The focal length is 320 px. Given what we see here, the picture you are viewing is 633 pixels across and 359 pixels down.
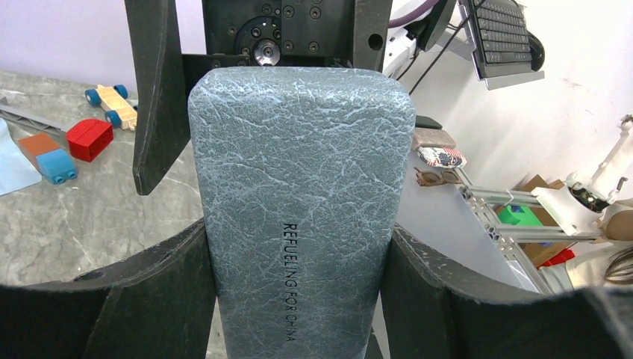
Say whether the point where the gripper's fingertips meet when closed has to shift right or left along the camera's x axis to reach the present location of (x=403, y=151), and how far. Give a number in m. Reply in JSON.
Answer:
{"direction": "right", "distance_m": 0.031}

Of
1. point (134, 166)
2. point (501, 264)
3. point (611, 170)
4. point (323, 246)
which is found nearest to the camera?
point (323, 246)

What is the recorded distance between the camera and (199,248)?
0.347 feet

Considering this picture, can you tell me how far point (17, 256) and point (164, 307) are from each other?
0.419 m

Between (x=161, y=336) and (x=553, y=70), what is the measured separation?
1.549 meters

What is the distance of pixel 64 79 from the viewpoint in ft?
1.923

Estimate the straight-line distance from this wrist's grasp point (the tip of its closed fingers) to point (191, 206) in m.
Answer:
0.395

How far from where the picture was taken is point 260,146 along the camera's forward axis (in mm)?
92

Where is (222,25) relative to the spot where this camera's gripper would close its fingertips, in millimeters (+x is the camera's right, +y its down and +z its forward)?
(-49, -110, 42)

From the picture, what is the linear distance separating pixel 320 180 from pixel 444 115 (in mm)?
1249

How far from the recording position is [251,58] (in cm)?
19.6

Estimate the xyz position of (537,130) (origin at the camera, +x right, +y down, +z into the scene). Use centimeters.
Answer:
(100.1, -23.0, 144.3)

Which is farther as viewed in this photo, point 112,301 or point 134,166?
point 134,166

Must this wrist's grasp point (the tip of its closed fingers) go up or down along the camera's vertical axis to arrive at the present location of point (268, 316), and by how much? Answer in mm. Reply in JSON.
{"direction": "down", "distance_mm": 36}

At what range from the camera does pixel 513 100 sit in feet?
4.148

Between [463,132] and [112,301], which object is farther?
[463,132]

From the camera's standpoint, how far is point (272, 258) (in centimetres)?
11.3

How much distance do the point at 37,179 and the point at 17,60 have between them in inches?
11.82

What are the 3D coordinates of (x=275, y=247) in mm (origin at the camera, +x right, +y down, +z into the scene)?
(-14, 22, 110)

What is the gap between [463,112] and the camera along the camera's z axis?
123.4 cm

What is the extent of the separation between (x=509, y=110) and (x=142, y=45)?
1.455m

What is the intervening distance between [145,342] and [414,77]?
1112mm

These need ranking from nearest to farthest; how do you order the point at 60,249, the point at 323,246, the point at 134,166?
the point at 323,246
the point at 134,166
the point at 60,249

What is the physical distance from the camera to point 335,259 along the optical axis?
4.44 inches

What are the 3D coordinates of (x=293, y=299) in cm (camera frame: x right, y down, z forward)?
(-0.8, 4.5, 12.3)

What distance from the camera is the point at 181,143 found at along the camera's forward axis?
0.180 m

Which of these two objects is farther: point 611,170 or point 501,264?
point 611,170
